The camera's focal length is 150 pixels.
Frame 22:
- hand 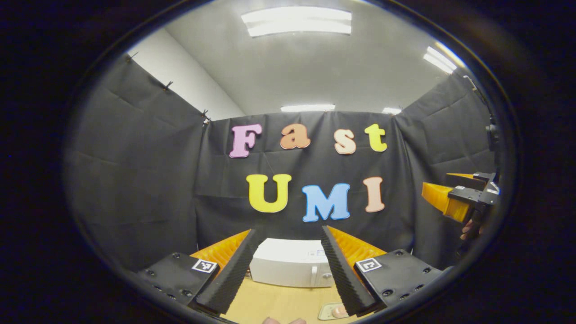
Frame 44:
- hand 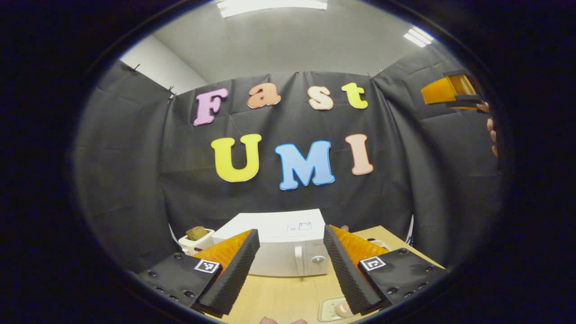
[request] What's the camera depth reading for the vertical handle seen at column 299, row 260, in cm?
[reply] About 39.8 cm
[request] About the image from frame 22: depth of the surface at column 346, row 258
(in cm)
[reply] About 8.1 cm
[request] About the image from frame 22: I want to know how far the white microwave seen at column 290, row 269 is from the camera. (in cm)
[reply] About 50.9 cm
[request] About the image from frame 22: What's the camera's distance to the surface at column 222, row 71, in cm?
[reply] About 189.7 cm
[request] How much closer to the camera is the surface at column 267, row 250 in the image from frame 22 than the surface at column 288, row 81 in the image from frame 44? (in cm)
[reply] 32.6 cm
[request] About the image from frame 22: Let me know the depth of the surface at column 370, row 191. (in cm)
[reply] About 101.1 cm
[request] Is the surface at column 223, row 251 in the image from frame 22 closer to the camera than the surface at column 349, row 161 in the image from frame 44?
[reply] Yes
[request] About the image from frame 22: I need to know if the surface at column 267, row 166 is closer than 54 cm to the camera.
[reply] No
